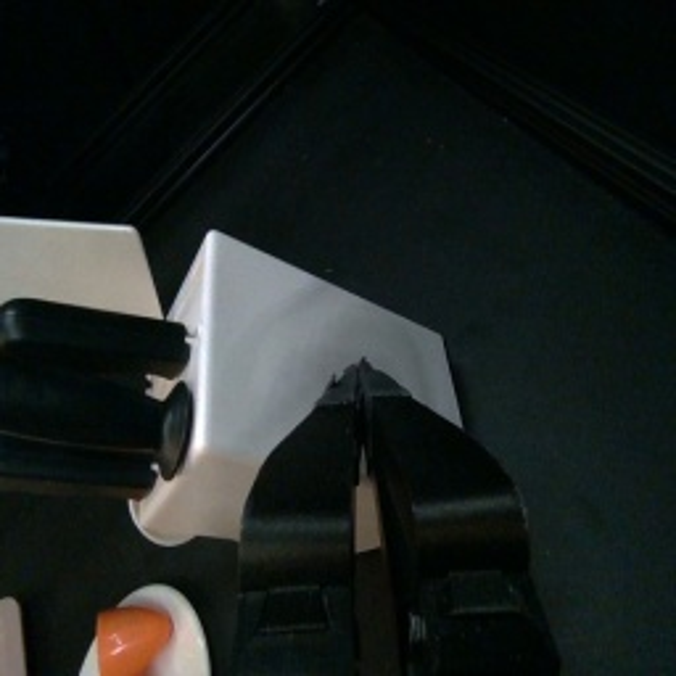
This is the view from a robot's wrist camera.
Input: how far is the spot at column 495, row 608 from the spot at column 138, row 109 in real life
A. 342 millimeters
B. 610 millimeters
Output: B.
Input: What's the camera's distance to the spot at column 611, row 339?
A. 231 millimeters
B. 948 millimeters
C. 468 millimeters
D. 114 millimeters
Output: A.
Input: Can you tell if the spot at column 138, row 109 is closer to the camera than the spot at column 563, row 35?
A. No
B. Yes
Output: A.
